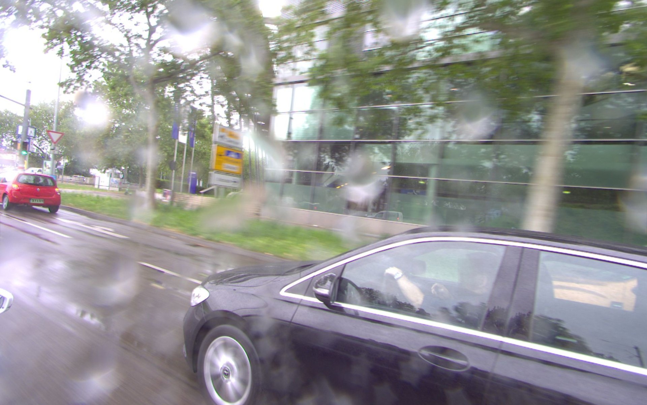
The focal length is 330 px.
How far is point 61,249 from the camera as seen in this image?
7.00 m

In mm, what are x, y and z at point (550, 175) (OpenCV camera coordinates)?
(4940, -757, 7274)

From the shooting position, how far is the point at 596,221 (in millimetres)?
14120

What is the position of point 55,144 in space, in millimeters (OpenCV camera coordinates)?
(-15175, -3603, 18736)

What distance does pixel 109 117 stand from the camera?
1587 inches

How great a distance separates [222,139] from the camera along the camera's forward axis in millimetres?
12735

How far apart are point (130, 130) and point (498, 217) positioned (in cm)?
5261

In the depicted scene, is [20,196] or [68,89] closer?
[20,196]

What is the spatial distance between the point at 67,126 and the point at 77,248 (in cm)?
8215

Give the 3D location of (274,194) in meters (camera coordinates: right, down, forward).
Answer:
(-2.08, -0.67, 13.67)

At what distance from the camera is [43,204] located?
494 inches

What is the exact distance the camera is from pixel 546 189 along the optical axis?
7.33 meters

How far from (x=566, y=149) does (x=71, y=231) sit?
1279 cm

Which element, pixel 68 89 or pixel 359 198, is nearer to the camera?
pixel 68 89

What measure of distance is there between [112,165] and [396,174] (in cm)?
4448

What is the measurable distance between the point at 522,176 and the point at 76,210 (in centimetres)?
2046

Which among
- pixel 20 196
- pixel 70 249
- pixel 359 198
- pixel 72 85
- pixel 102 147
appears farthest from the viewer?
pixel 102 147

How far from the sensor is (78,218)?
1280 centimetres

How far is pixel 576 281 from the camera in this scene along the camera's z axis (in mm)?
1491

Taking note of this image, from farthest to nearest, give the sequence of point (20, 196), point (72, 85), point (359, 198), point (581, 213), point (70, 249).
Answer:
point (359, 198) → point (72, 85) → point (581, 213) → point (20, 196) → point (70, 249)

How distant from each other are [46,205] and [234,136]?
725cm

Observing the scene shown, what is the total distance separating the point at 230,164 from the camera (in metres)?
13.2
